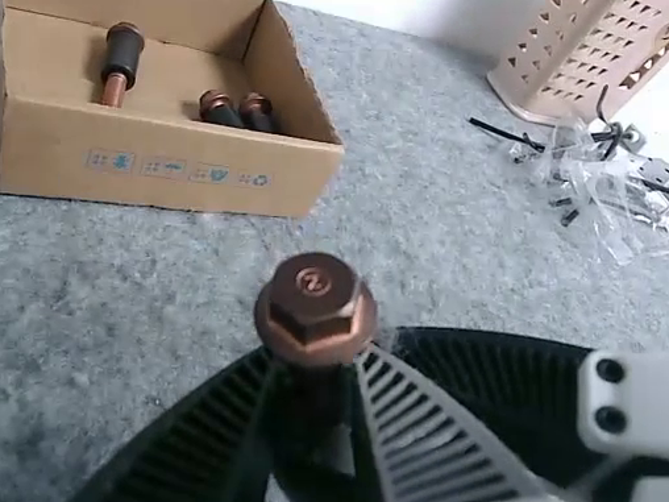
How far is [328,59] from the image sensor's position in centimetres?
46.9

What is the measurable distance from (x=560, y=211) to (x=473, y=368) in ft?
1.246

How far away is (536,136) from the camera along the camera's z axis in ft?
1.818

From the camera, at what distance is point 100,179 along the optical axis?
0.258 metres

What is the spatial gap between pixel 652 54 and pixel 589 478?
1.857ft

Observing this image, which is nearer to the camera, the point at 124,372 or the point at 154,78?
the point at 124,372

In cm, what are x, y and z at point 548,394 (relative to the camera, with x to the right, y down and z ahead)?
(4.4, 3.0, 12.3)

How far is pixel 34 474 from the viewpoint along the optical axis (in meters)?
0.187

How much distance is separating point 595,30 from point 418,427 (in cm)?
51.9

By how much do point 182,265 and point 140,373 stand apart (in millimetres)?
59

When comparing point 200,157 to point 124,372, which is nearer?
point 124,372

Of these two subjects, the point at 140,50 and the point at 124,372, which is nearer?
the point at 124,372

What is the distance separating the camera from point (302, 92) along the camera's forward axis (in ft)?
1.104

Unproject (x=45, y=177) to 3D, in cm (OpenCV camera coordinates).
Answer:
(-12.0, -3.1, 24.8)

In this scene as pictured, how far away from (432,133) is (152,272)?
278mm

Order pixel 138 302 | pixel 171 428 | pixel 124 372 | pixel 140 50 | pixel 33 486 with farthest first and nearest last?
pixel 140 50, pixel 138 302, pixel 124 372, pixel 33 486, pixel 171 428

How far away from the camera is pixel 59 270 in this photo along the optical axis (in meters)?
0.239

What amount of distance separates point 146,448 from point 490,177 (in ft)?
1.339

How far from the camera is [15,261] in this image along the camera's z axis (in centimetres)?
23.3

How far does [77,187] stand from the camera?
0.258m

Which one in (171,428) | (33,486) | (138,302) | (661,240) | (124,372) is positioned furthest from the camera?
(661,240)

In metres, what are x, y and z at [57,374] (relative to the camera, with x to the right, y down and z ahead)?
(-0.099, 0.044, 0.211)

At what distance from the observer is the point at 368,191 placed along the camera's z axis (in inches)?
14.69
